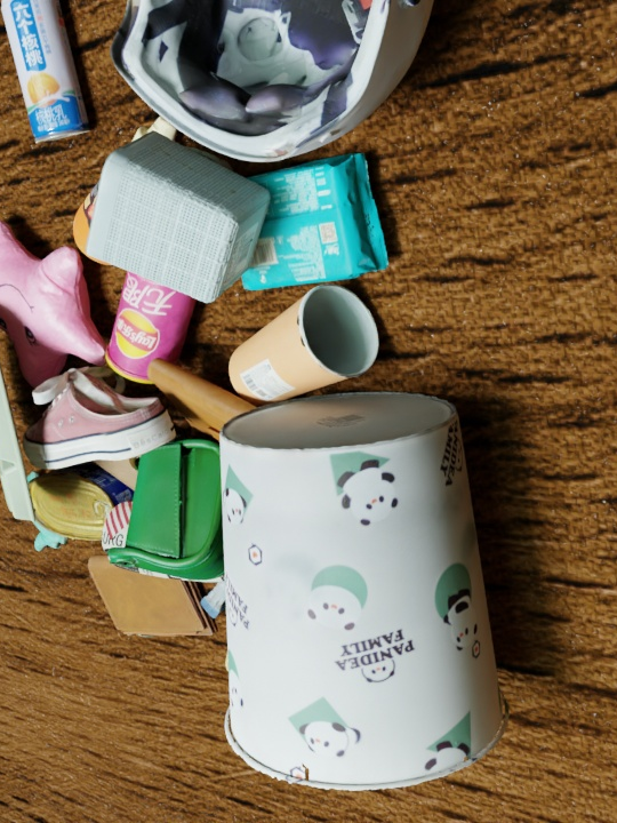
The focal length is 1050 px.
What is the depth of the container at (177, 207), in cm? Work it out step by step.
Opposite edges: (97, 184), (255, 248)
Real size ~ 13.3 cm
Size in the image = sqrt((255 - 97)**2 + (248 - 184)**2) = 170 px
Distance from the camera = focal length * real size / size in the image = 1050 * 13.3 / 170 = 82.1 cm
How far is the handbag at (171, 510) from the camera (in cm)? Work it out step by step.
Opposite edges: (185, 439), (186, 580)
Real size ~ 13.2 cm
Size in the image = sqrt((186 - 185)**2 + (580 - 439)**2) = 141 px
Distance from the camera = focal length * real size / size in the image = 1050 * 13.2 / 141 = 98.3 cm
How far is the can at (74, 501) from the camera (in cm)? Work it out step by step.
Opposite edges: (29, 495), (132, 495)
Real size ~ 11.3 cm
Size in the image = 132 - 29 = 103 px
Distance from the camera = focal length * real size / size in the image = 1050 * 11.3 / 103 = 115.2 cm
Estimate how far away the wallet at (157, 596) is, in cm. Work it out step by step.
Opposite edges: (96, 588), (210, 624)
Real size ~ 13.1 cm
Size in the image = sqrt((210 - 96)**2 + (624 - 588)**2) = 120 px
Distance from the camera = focal length * real size / size in the image = 1050 * 13.1 / 120 = 114.6 cm
